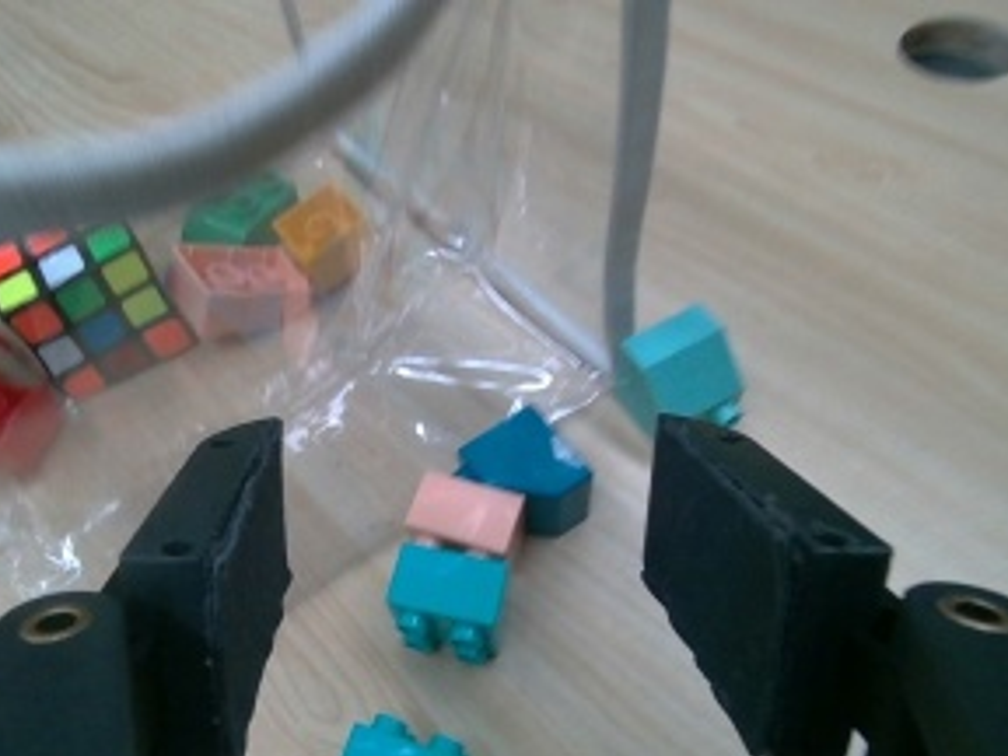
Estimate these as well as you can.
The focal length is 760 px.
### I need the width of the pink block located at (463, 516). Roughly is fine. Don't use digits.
twenty millimetres

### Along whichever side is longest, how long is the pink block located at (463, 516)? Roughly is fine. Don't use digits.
thirty-three millimetres

